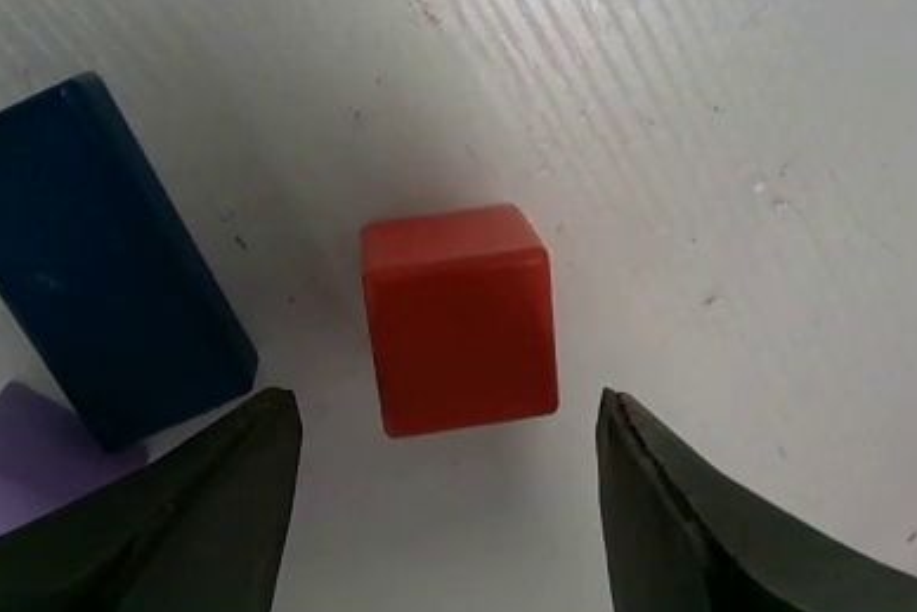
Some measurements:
To get the red cube near (457, 322) over to the dark blue bar, would it have to go right or left in the image?
left

Is a finger opening of 10 mm wide enough for the red cube near (457, 322)?
No

